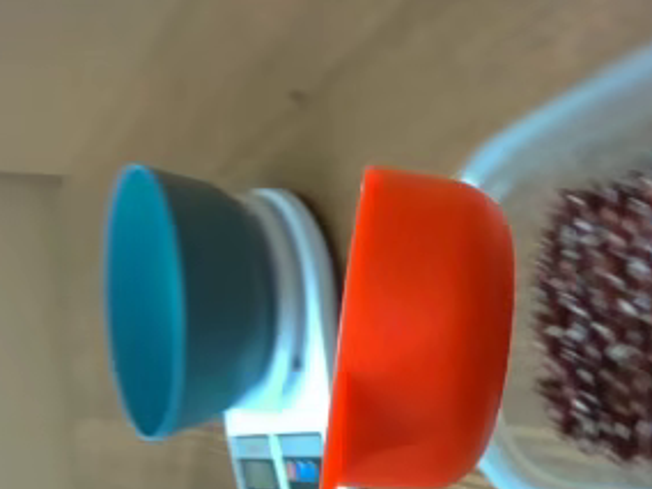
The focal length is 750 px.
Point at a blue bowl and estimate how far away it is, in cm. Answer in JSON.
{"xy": [189, 272], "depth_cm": 38.4}
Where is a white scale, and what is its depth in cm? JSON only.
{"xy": [276, 416], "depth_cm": 47.9}
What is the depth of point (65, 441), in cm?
117.5
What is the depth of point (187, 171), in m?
0.669
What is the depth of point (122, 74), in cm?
79.7
